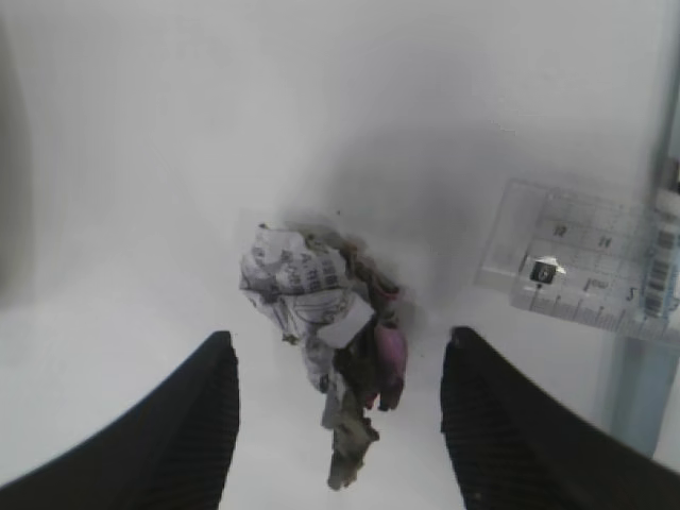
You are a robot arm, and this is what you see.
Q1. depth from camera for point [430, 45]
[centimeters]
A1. 11.8 cm.

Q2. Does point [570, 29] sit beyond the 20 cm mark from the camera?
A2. No.

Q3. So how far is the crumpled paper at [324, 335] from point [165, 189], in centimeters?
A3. 6.0 cm.

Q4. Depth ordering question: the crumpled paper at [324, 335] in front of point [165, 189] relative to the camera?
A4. Yes.

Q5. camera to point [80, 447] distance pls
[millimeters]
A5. 74 mm.

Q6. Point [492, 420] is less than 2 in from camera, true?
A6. No.

